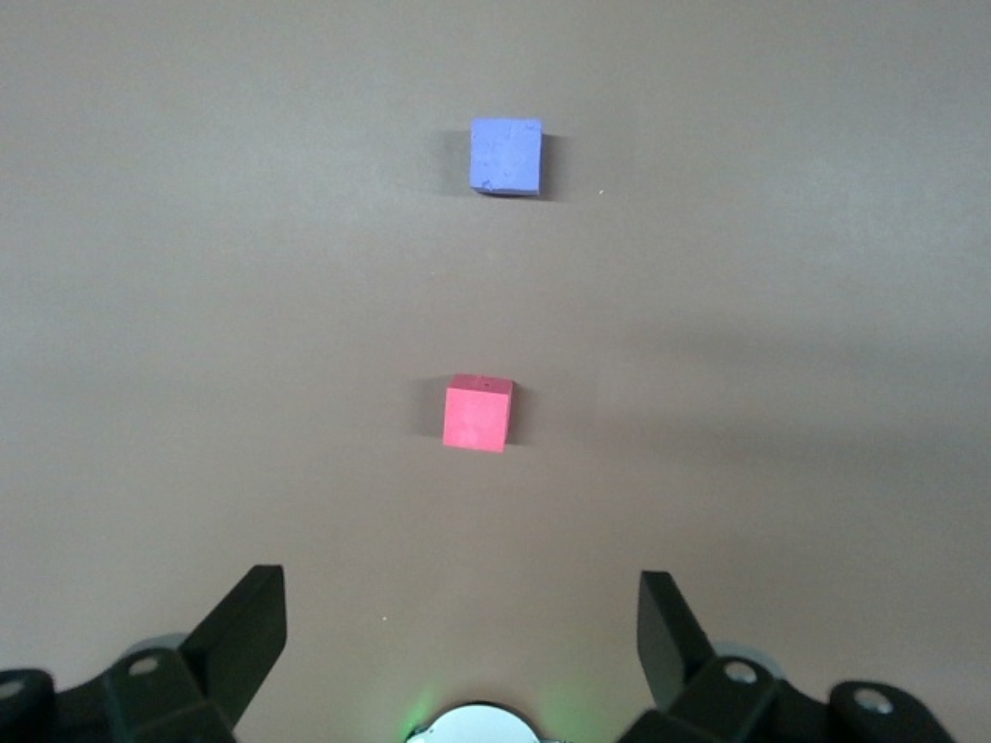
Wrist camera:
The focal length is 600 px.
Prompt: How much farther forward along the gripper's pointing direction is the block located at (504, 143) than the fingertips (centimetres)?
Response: 37.9

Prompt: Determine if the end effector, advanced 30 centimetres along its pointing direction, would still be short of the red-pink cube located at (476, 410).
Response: Yep.

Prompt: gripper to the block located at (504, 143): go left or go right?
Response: right

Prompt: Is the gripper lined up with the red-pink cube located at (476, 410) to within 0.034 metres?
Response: Yep.

